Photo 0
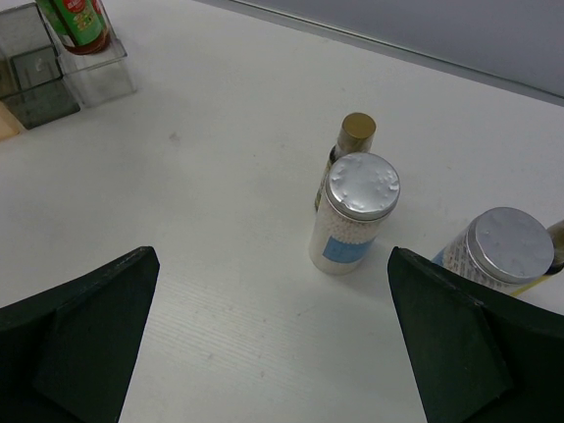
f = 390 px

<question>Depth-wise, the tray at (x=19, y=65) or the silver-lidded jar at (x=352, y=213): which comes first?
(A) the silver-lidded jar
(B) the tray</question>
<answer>A</answer>
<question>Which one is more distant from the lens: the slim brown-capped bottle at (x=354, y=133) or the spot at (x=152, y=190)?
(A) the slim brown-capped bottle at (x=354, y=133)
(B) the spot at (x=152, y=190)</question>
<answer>B</answer>
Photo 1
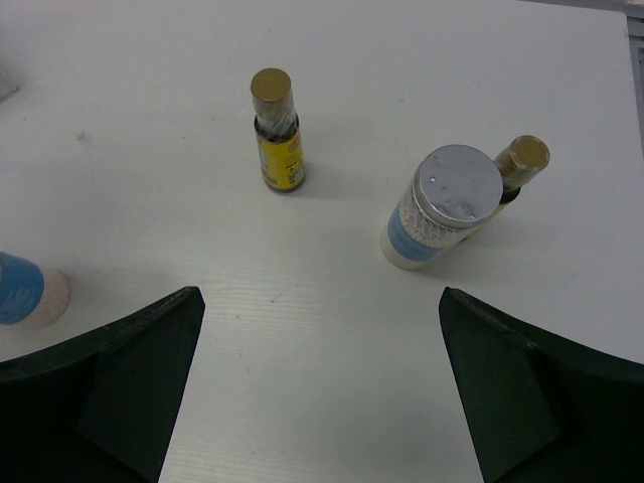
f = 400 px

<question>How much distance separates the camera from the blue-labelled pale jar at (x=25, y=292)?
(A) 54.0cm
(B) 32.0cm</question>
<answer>B</answer>
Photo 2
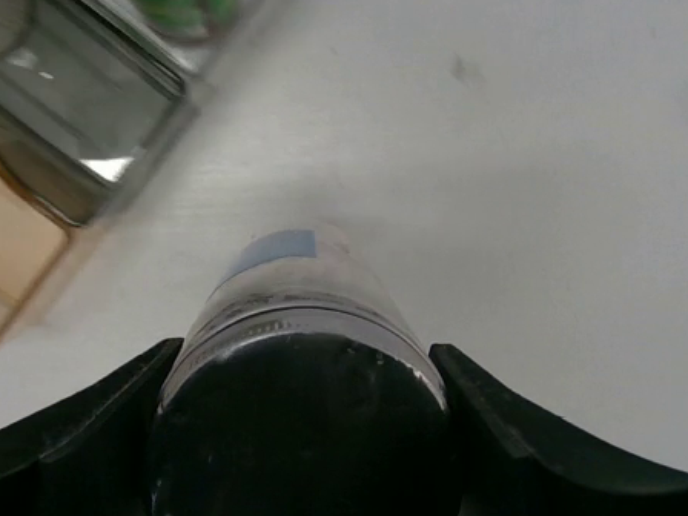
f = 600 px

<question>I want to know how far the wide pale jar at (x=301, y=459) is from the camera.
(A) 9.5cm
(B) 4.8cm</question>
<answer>A</answer>
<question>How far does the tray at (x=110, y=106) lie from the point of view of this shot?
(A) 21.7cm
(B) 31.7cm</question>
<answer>B</answer>
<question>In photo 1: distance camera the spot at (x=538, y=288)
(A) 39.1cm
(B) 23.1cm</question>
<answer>A</answer>
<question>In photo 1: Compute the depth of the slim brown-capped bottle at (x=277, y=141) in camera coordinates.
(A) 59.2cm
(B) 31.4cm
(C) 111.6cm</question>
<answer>B</answer>
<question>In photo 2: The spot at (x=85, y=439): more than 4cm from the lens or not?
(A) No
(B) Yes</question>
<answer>B</answer>
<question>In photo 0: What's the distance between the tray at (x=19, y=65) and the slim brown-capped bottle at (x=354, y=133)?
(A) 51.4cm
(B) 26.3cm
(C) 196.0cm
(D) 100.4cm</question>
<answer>A</answer>
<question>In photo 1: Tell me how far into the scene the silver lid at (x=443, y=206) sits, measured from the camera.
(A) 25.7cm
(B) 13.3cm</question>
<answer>A</answer>
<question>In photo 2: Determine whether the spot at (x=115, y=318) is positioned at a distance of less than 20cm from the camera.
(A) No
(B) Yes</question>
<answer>A</answer>
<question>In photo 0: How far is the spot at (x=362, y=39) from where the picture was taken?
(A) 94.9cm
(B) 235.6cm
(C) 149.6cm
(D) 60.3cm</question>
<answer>D</answer>
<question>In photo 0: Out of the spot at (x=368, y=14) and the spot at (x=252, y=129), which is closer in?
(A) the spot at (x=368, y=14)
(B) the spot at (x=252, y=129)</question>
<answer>B</answer>
